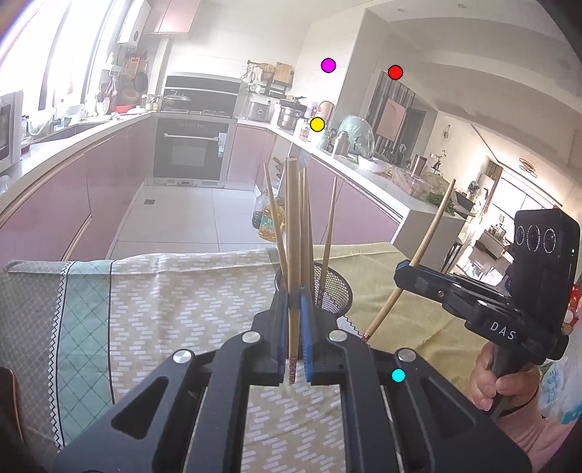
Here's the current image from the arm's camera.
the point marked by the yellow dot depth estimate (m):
1.66
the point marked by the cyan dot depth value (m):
0.06
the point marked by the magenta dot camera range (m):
1.65
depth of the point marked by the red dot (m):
2.56
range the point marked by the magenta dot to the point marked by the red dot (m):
1.86
